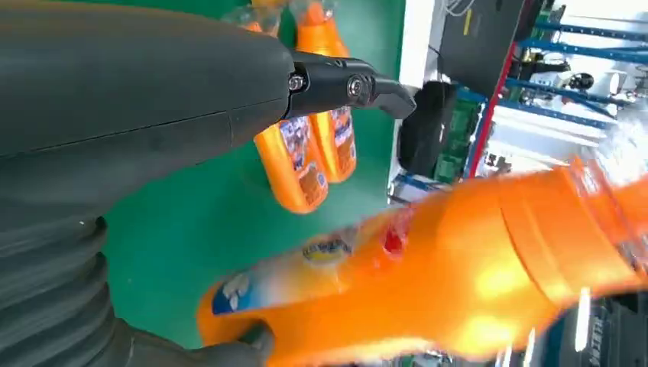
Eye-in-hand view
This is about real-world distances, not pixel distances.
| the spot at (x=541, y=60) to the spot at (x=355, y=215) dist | 4.018 meters |
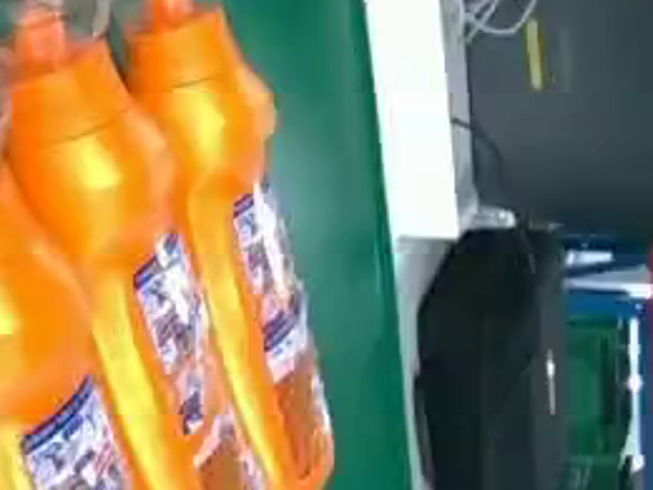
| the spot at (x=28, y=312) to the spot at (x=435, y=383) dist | 0.743 meters |
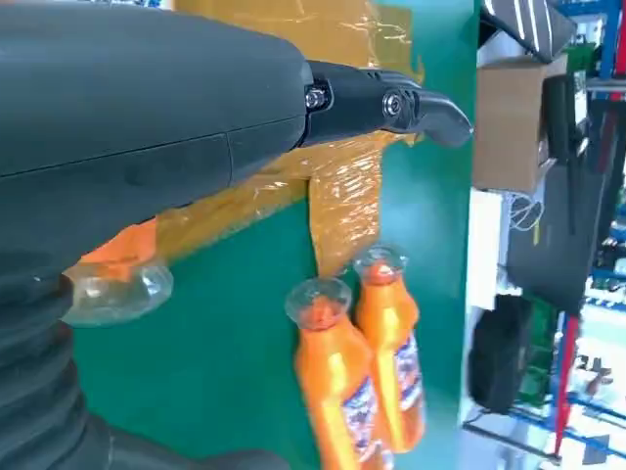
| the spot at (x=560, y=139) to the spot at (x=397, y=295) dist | 0.405 meters |
